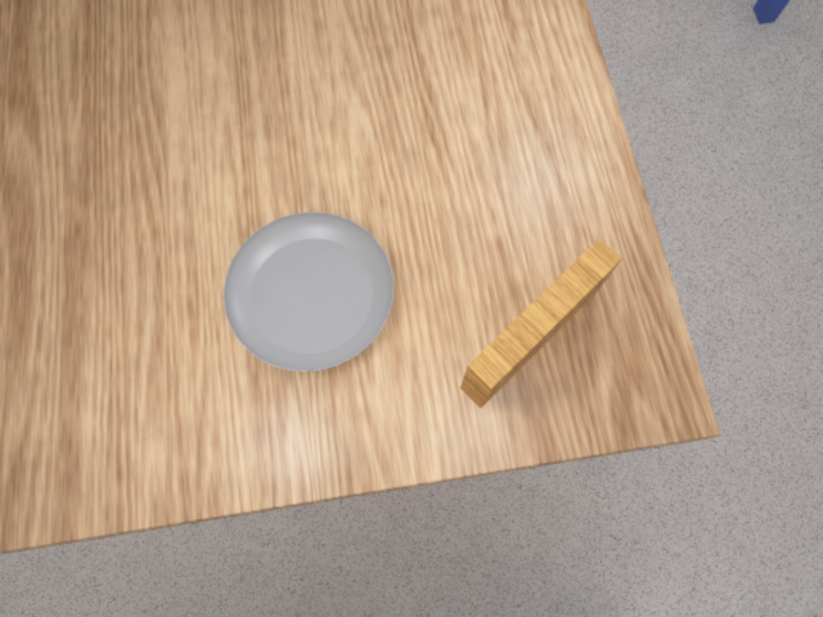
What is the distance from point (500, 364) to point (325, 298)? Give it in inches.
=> 11.3 in
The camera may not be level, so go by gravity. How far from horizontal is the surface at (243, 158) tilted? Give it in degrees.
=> 0°
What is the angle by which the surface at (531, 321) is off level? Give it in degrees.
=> 0°
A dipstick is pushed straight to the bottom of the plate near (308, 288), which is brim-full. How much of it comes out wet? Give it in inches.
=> 1.0 in
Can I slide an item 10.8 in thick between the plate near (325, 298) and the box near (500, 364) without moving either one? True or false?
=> False
